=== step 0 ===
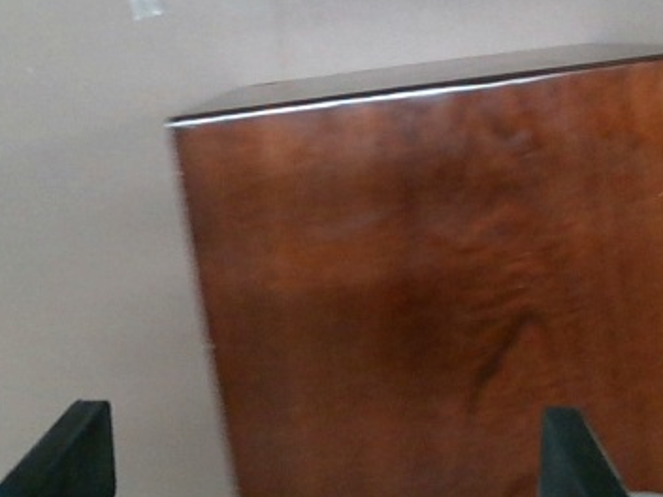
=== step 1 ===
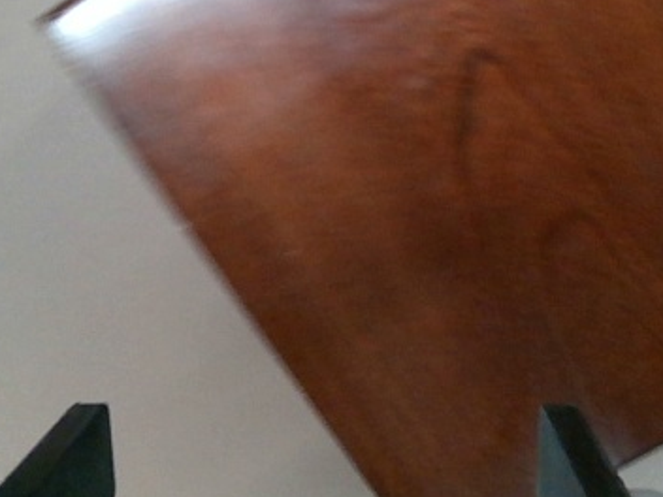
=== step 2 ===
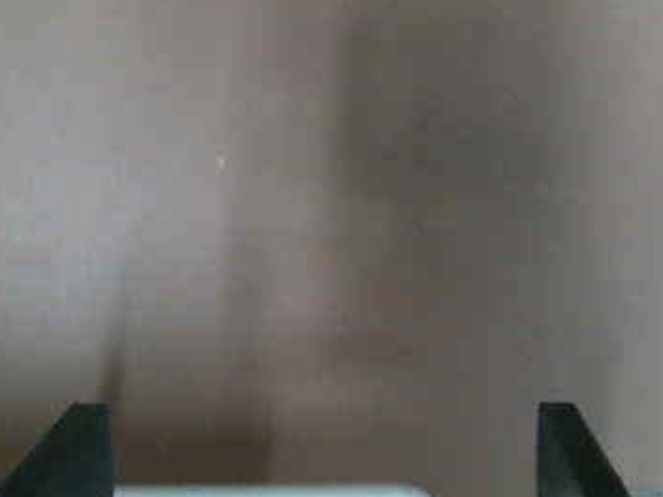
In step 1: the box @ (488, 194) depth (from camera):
13.4 inches
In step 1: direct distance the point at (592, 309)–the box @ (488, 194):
3.1 inches
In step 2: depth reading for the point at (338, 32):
14.4 inches
